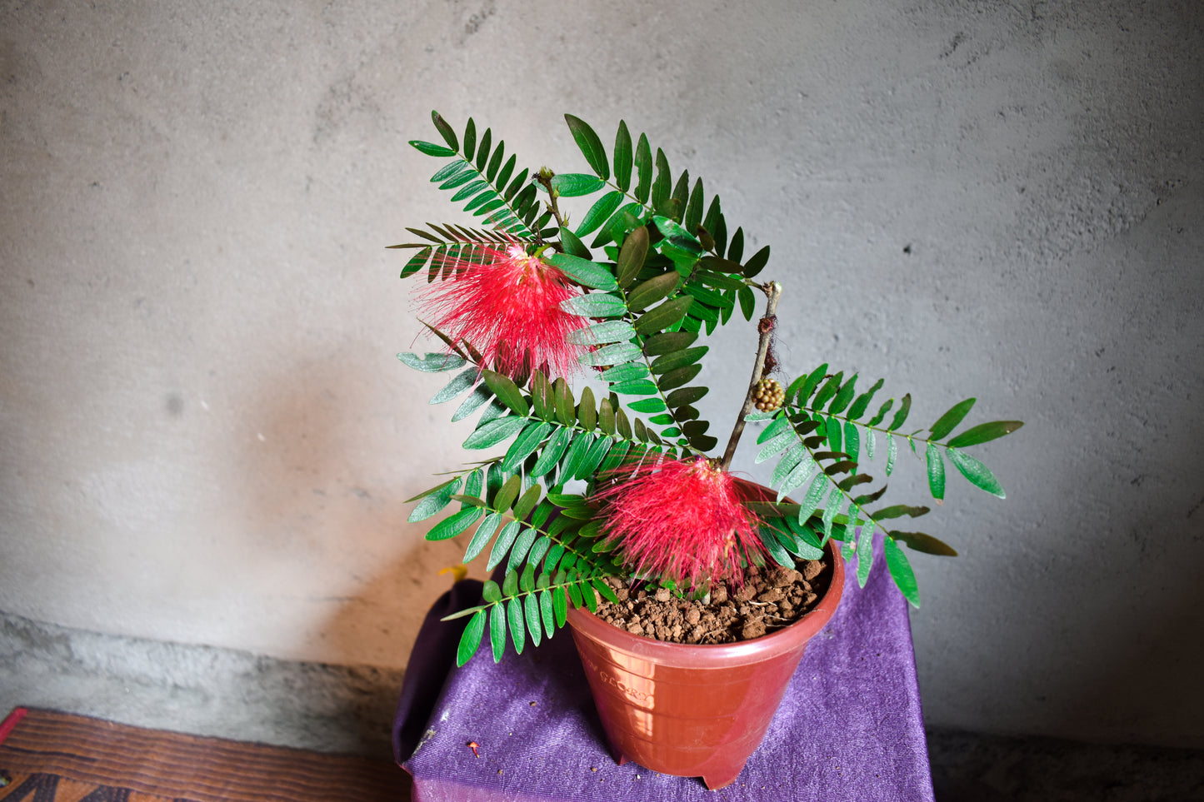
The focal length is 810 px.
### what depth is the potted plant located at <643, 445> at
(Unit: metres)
Maybe 0.432 m.

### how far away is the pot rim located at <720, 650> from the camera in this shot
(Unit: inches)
Close to 16.5 in.

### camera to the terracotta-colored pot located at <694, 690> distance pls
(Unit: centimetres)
Maybe 43.5 cm.

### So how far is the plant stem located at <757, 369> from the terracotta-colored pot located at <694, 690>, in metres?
Best guess: 0.176 m.

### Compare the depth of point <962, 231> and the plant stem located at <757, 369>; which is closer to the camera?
The plant stem located at <757, 369> sits closer.

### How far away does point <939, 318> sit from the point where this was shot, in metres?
Point <939, 318> sits about 0.626 m away.

